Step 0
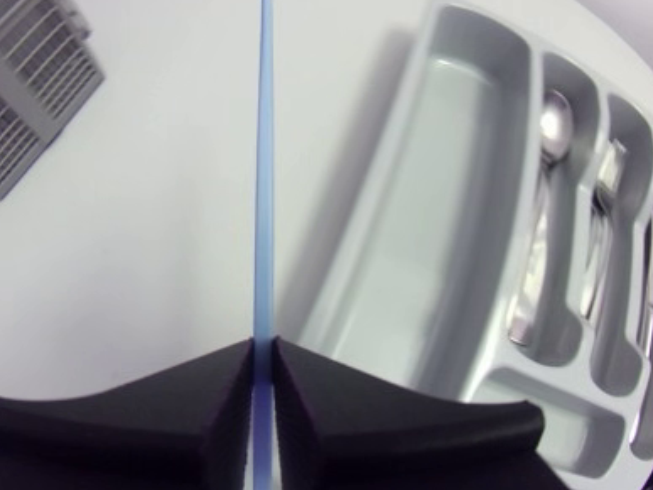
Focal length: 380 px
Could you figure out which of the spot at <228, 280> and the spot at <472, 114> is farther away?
the spot at <472, 114>
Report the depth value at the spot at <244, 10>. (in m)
0.297 metres
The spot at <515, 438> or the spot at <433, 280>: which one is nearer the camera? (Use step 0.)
the spot at <515, 438>
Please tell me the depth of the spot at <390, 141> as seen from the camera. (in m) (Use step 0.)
0.196 metres
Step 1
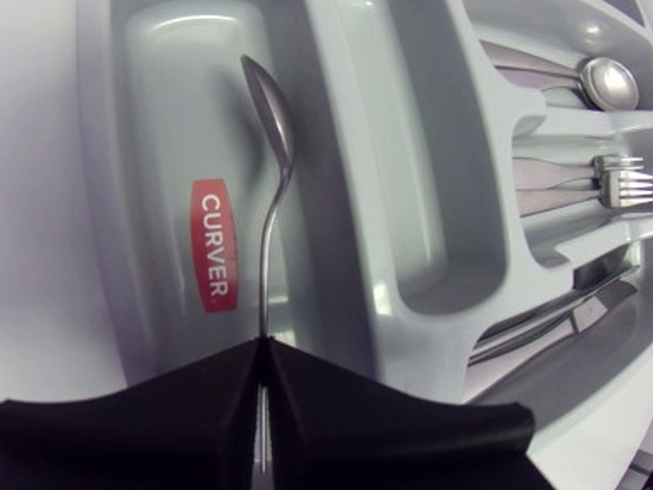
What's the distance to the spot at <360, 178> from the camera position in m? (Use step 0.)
0.247 metres
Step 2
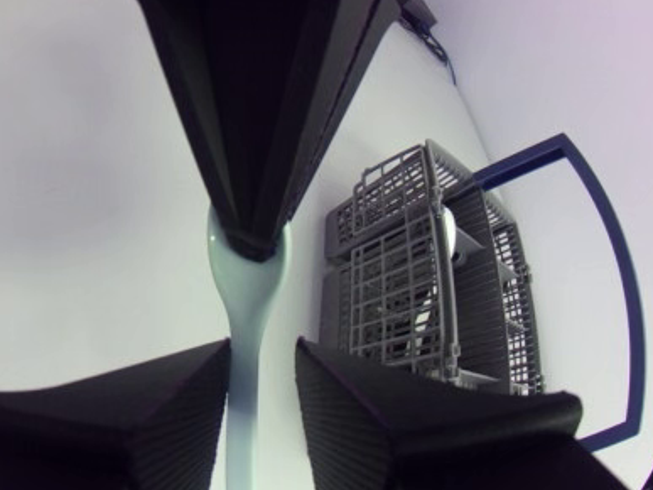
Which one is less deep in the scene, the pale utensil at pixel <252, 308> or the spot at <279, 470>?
the pale utensil at pixel <252, 308>
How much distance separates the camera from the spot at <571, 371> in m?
0.562 metres
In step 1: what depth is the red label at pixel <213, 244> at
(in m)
0.121 metres
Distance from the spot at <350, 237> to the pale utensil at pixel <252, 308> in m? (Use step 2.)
0.208 metres
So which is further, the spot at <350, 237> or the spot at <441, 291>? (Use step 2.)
the spot at <350, 237>
